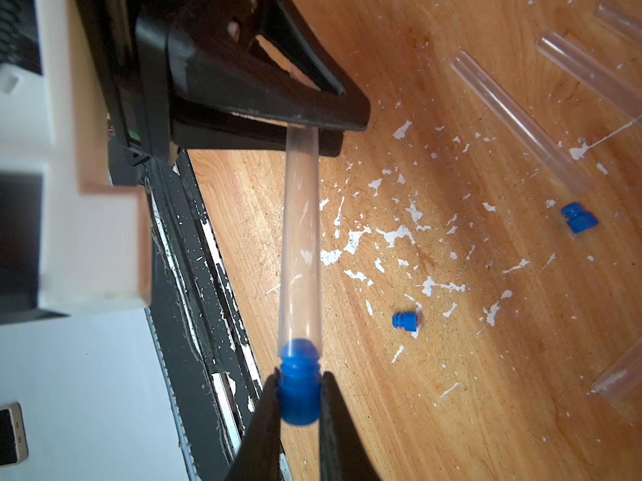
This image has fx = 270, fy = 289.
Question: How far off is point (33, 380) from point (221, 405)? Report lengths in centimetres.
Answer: 31.4

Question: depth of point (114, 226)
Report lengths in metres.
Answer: 0.062

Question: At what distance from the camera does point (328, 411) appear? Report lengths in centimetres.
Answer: 7.6

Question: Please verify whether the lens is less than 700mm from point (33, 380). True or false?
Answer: true

